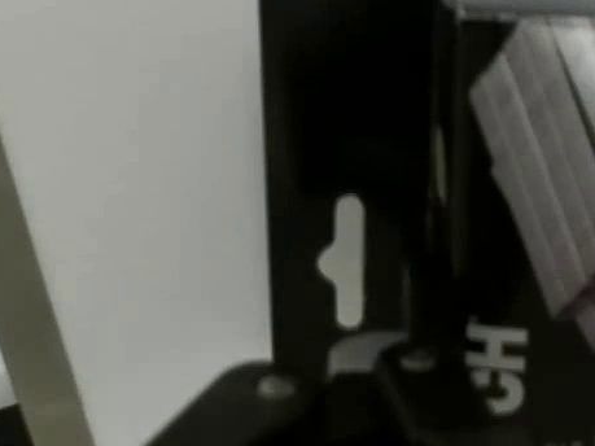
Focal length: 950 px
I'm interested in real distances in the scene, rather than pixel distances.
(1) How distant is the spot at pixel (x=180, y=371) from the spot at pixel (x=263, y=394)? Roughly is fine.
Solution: roughly 154 mm
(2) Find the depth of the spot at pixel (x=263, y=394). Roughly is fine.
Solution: roughly 117 mm
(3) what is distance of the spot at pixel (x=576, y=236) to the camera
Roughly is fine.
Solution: roughly 139 mm
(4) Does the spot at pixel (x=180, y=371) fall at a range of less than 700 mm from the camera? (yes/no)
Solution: yes
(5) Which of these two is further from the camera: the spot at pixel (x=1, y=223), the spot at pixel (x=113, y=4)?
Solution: the spot at pixel (x=1, y=223)
